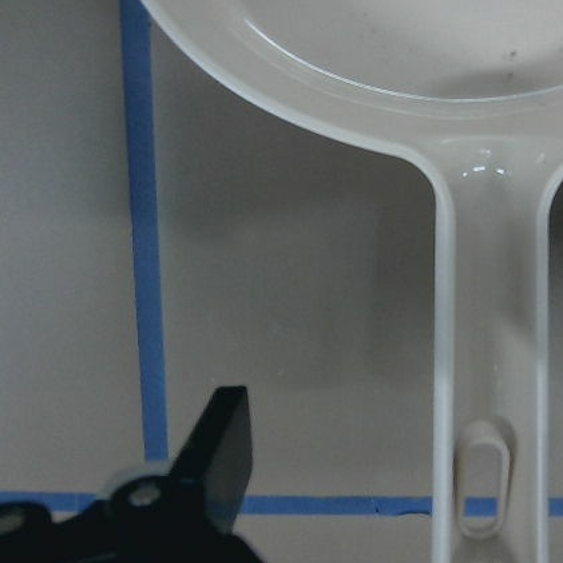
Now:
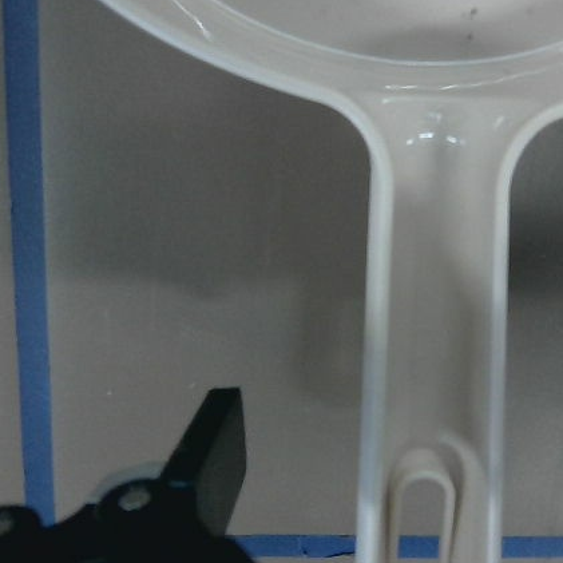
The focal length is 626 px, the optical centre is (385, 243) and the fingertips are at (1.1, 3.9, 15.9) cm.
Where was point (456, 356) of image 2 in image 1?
[505, 351]
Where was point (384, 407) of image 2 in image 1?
[452, 390]
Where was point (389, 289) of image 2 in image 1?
[454, 298]
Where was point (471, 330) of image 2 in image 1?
[517, 330]
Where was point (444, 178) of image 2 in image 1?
[495, 204]
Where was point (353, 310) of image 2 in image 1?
[418, 308]
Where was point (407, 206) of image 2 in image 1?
[465, 229]
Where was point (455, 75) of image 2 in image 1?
[502, 109]
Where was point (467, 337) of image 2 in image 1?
[514, 335]
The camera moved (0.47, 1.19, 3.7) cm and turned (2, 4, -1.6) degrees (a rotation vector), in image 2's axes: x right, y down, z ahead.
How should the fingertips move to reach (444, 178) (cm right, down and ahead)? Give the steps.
Same point in image 1: (495, 204)
Lens distortion: small
Corrected for the turn = (495, 204) rotated by (-2, -4, 1.6) degrees = (451, 229)
Disparity in y = 229 - 178 = 51 px
Pixels from centre = 229 - 243 = -14 px
Depth = (focal length · move down - pixels from centre · move ahead) / disparity = (626 · 1.19 - (-14) · 3.7) / 51 = (744.94 - (-51.8)) / 51 = 796.74 / 51 = 15.6 cm
Right of the camera = (x - centre x) · depth / focal length = (444 - 385) · 15.6 / 626 = 1.5 cm
Down from the camera = (y - centre y) · depth / focal length = (178 - 243) · 15.6 / 626 = -1.6 cm
Offset = (right, down, depth) - fingertips = (1.5, -1.6, 15.6) - (1.1, 3.9, 15.9) = (0.4, -5.5, -0.3) cm
Would the fingertips close on that exact spot? no
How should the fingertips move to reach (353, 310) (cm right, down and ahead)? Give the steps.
Same point in image 1: (418, 308)
Lens distortion: small
Corrected for the turn = (418, 308) rotated by (-2, -4, 1.6) degrees = (372, 330)
Disparity in y = 330 - 310 = 20 px
Pixels from centre = 330 - 243 = 87 px
Depth = (focal length · move down - pixels from centre · move ahead) / disparity = (626 · 1.19 - 87 · 3.7) / 20 = (744.94 - 321.9) / 20 = 423.04 / 20 = 21.2 cm
Right of the camera = (x - centre x) · depth / focal length = (353 - 385) · 21.2 / 626 = -1.1 cm
Down from the camera = (y - centre y) · depth / focal length = (310 - 243) · 21.2 / 626 = 2.3 cm
Offset = (right, down, depth) - fingertips = (-1.1, 2.3, 21.2) - (1.1, 3.9, 15.9) = (-2.2, -1.6, 5.3) cm
Would the fingertips close on that exact spot? no
